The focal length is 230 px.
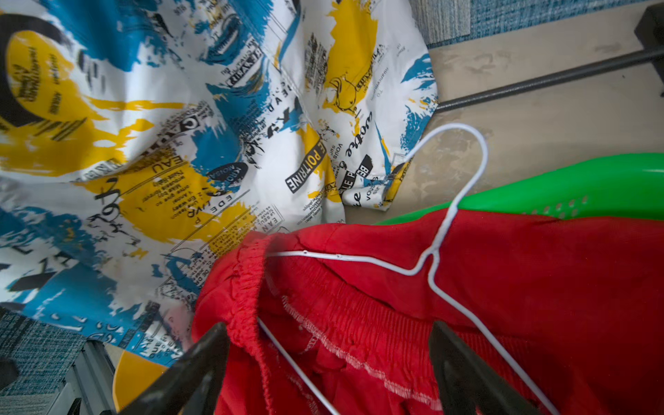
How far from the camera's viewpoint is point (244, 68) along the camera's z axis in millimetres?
240

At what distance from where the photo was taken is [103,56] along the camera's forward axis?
0.498 ft

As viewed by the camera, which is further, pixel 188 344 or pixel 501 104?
pixel 501 104

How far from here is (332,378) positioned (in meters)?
0.195

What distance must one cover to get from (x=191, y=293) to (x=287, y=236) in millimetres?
113

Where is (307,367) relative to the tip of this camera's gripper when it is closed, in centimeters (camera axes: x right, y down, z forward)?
(-1.9, 8.0, 10.7)

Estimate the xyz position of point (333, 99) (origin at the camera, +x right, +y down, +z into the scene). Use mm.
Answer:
(8, -143, 340)

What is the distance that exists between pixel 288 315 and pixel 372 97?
0.301m

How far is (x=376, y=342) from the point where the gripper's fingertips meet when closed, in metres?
0.111

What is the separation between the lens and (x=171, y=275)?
0.758 feet

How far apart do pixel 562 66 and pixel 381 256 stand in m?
0.336

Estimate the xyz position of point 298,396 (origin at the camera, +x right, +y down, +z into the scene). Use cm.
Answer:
(-2.3, 14.2, 18.6)

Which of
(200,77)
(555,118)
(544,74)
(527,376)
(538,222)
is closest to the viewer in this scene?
(527,376)

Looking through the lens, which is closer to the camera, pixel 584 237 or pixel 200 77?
pixel 584 237

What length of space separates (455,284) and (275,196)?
0.214m

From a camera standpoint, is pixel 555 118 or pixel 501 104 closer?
pixel 555 118

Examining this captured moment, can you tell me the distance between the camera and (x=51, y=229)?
6.56 inches

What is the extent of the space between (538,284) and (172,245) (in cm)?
30.8

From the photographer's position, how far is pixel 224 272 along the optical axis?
21.9 cm

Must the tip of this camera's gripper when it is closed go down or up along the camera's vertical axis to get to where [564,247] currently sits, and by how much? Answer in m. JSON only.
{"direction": "up", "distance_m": 0.025}

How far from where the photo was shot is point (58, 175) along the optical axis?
158mm

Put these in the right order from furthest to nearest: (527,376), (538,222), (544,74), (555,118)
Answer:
1. (544,74)
2. (555,118)
3. (538,222)
4. (527,376)

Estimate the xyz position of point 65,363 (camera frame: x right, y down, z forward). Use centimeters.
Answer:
(-59.1, 33.3, 52.4)

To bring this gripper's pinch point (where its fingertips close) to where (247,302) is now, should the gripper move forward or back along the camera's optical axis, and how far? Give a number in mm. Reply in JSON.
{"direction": "forward", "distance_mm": 94}

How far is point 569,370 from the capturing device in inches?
5.19

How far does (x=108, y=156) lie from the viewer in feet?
0.574

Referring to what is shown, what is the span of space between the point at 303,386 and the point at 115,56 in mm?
263
